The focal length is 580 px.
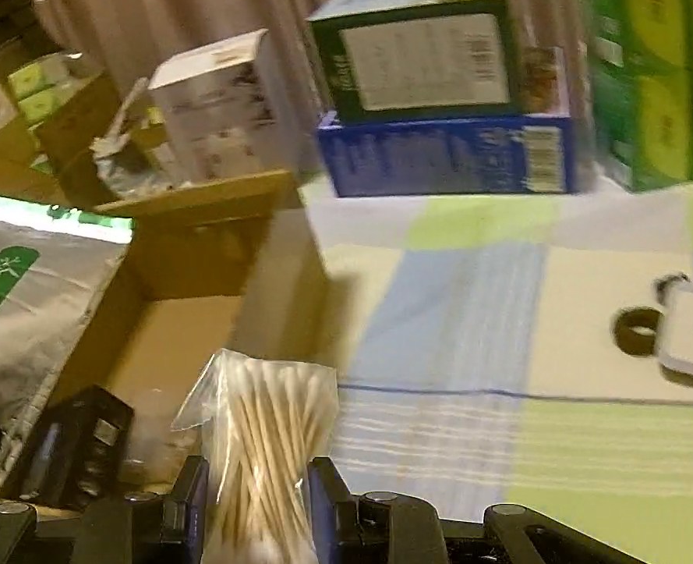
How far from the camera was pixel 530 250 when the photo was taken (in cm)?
53.8

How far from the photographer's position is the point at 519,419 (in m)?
0.401

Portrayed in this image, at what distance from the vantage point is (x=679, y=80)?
1.622 ft

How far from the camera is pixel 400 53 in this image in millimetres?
548

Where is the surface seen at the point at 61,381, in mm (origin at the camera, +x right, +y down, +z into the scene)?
(-250, 86, 463)

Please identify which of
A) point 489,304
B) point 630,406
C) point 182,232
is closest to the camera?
point 630,406

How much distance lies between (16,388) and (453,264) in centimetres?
42.9

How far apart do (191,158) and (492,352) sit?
448 mm

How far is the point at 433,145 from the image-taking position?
60.5cm

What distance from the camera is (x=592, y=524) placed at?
1.062ft

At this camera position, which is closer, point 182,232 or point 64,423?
point 64,423

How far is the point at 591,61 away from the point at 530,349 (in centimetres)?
32.2

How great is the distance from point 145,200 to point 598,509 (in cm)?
46.1

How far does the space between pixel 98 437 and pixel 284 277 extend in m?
0.187

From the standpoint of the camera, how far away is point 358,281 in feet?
1.844

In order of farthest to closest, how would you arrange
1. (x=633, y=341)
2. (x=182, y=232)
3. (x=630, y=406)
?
(x=182, y=232) → (x=633, y=341) → (x=630, y=406)

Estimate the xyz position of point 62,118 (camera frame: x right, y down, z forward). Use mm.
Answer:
(-654, -400, 1224)

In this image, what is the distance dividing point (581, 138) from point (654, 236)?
0.200m

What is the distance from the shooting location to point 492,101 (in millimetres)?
553

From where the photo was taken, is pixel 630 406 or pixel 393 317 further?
pixel 393 317

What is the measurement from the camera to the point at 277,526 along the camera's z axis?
0.123 meters

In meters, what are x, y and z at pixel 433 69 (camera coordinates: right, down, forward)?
(0.091, -0.211, 0.549)

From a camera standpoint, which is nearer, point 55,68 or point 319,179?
point 319,179
